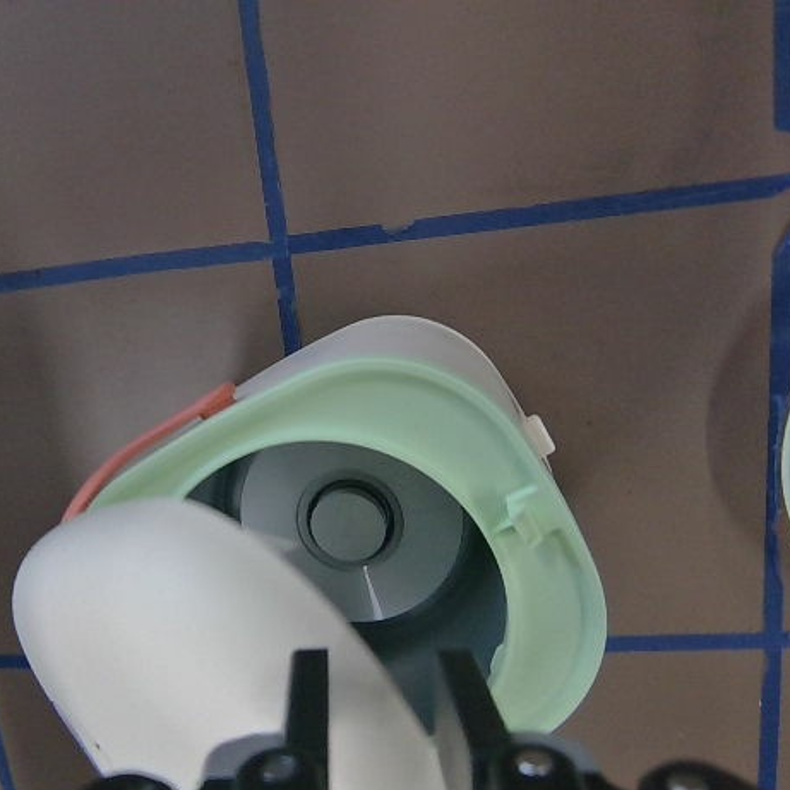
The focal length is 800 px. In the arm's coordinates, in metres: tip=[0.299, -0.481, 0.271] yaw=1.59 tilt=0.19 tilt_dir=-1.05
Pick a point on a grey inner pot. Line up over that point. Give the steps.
Grey inner pot: pixel (353, 523)
Going straight down, the gripper lands at: (429, 413)
Offset right in the picture ~ -0.034 m
Offset up in the picture ~ -0.040 m
Picture right, in the arm's axes = (cos(yaw), sin(yaw)) = (cos(1.59), sin(1.59)) = (-0.019, 1.000)
Picture up, in the arm's axes = (-sin(yaw), cos(yaw)) = (-1.000, -0.019)
Move = offset right * picture right + offset up * picture up = -0.034 * (-0.019, 1.000) + (-0.040) * (-1.000, -0.019) = (0.041, -0.033) m
Goal = tip + move = (0.299, -0.481) + (0.041, -0.033) = (0.340, -0.514) m
Length of the move = sqrt(0.041**2 + (-0.033)**2) = 0.053 m
Lined up before moving (within 0.02 m)? 0.053 >= 0.02, so no
